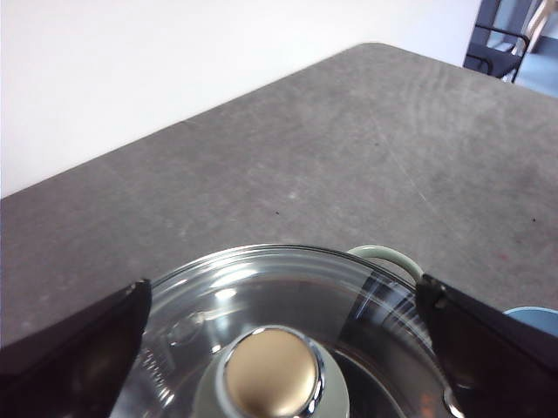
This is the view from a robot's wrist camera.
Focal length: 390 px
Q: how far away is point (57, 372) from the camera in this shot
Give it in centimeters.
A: Approx. 8.5 centimeters.
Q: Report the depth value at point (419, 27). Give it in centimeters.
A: Approx. 111.0 centimeters.
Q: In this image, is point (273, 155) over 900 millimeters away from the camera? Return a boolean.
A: False
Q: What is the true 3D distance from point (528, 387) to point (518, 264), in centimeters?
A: Approx. 42.5 centimeters.
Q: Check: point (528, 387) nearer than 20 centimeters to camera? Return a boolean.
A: True
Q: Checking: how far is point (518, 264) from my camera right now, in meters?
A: Approx. 0.450 meters.
